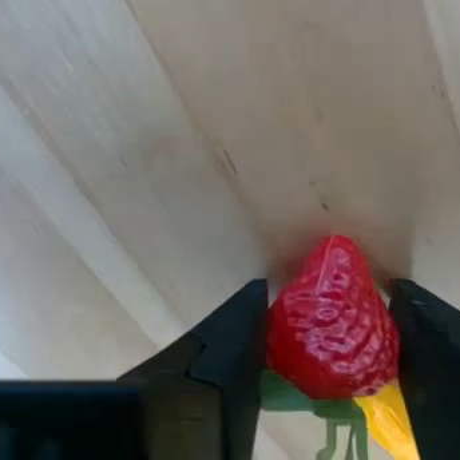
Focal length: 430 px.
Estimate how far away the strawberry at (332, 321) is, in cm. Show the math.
Actual size ~ 3.5 cm
Edges: (332, 236), (332, 399)
Apparent size = 399 - 236 = 163 px
Depth = focal length * actual size / apparent size = 430 * 3.5 / 163 = 9.2 cm
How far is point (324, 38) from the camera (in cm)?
8.2
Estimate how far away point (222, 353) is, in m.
0.066
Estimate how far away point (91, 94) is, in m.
0.090
